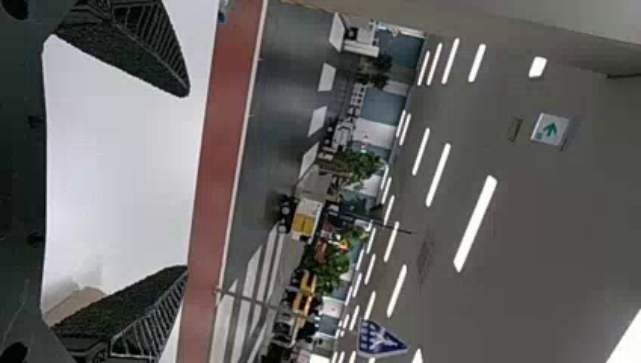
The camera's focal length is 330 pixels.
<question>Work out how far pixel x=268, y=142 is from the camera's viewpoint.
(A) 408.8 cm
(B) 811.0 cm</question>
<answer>(A) 408.8 cm</answer>
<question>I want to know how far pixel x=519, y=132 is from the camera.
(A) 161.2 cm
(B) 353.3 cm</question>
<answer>(B) 353.3 cm</answer>
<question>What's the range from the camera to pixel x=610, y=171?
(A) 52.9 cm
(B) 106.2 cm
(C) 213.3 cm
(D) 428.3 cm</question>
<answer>(C) 213.3 cm</answer>
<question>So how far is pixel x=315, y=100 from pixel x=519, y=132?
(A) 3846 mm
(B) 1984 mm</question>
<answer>(A) 3846 mm</answer>
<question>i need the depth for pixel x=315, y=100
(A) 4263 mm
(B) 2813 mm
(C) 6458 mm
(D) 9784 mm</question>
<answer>(C) 6458 mm</answer>
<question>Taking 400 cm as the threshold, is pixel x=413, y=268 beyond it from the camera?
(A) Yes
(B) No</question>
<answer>(A) Yes</answer>
